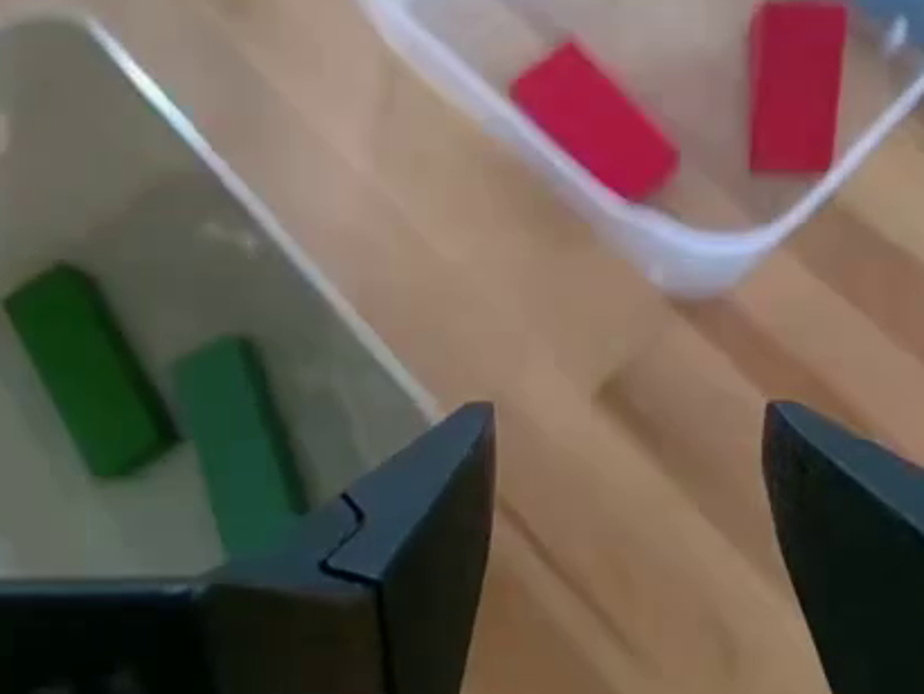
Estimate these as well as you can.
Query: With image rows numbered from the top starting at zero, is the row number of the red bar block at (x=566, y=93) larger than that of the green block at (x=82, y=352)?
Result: No.
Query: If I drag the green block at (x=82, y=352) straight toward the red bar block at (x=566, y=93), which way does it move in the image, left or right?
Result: Right.
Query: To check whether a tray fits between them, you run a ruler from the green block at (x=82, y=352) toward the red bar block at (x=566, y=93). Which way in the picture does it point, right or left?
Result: Right.
